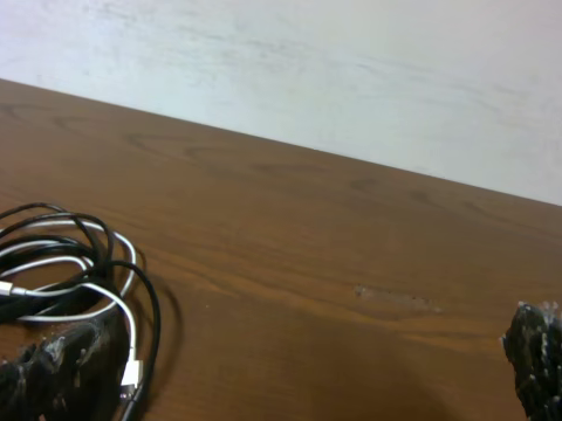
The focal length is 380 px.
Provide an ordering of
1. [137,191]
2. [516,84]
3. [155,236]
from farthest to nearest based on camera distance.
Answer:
[516,84]
[137,191]
[155,236]

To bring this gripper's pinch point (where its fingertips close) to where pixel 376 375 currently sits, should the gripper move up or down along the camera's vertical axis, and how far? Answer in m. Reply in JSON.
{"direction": "down", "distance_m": 0.087}

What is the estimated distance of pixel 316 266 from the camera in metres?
0.370

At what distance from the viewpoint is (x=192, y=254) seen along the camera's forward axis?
0.363 meters

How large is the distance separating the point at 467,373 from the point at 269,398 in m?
0.156

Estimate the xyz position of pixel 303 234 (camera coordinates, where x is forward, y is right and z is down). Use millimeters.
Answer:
(413, 26, 26)

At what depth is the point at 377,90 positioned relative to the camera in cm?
54.9

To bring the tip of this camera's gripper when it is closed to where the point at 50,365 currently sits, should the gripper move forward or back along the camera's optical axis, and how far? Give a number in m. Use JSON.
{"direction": "back", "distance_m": 0.024}

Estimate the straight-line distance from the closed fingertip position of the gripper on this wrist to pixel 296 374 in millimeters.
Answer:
192

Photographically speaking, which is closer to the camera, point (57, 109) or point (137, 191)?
point (137, 191)

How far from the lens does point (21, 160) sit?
460 millimetres

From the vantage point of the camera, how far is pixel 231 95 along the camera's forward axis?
1.967 feet

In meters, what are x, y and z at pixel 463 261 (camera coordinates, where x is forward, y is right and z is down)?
(0.408, 0.203, 0.057)

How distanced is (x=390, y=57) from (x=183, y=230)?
14.60 inches

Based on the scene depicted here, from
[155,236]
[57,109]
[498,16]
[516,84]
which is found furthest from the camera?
[57,109]

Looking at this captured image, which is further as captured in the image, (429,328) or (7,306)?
(429,328)

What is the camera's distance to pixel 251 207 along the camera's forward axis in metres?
0.441

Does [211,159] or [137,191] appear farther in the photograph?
[211,159]

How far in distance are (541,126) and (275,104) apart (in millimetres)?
397

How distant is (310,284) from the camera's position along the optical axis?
0.348m

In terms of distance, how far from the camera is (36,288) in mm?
306

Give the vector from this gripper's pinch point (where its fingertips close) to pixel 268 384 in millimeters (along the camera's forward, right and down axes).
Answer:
(166, -15, 84)

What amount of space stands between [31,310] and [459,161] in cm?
56.2

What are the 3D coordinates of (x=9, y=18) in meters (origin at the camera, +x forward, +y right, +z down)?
(0.614, -0.416, -0.297)

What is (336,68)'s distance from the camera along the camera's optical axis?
0.546 m

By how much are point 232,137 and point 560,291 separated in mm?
478

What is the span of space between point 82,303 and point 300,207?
247mm
